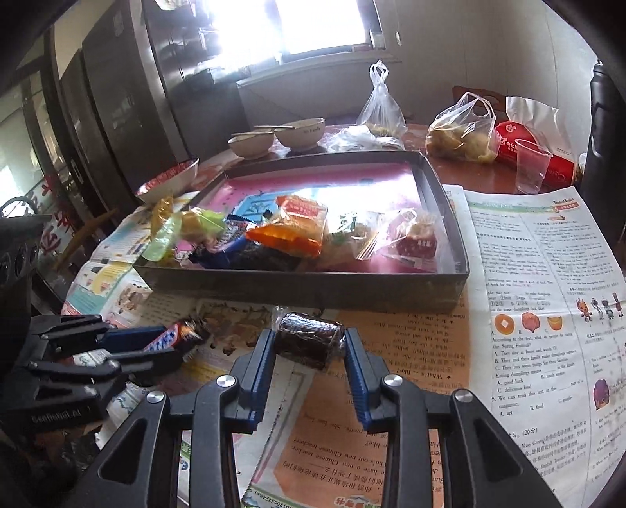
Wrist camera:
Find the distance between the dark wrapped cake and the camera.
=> The dark wrapped cake sits about 0.109 m away.
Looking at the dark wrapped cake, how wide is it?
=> Around 0.031 m, I'd say.
